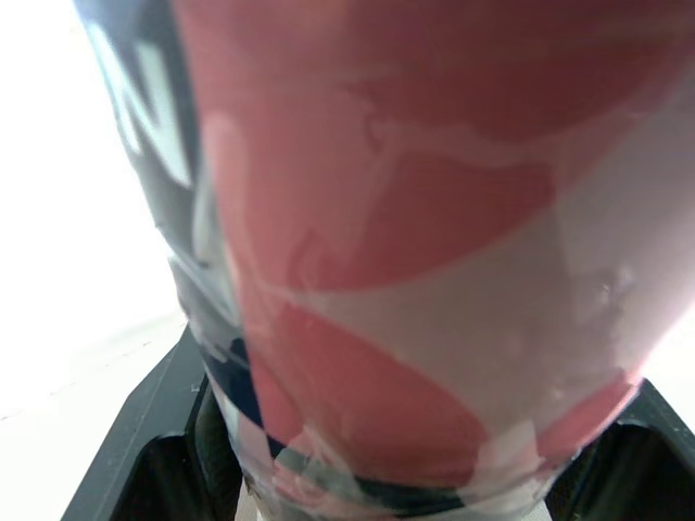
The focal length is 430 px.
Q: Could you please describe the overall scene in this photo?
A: A shiny object with a pink and red pattern and some dark areas fills most of the view, very close to the camera. Black gripper parts are visible at the lower left and lower right, and the background is bright white.
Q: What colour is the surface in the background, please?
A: The background surface is white.
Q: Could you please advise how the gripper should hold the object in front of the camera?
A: Gently but firmly, without squeezing hard.
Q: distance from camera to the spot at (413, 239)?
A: ~0.043 m.
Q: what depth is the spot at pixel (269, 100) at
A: ~0.038 m.
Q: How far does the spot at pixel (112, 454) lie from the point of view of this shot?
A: ~0.058 m.
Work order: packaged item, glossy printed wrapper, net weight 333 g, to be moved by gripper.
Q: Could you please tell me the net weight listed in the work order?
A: 333 g
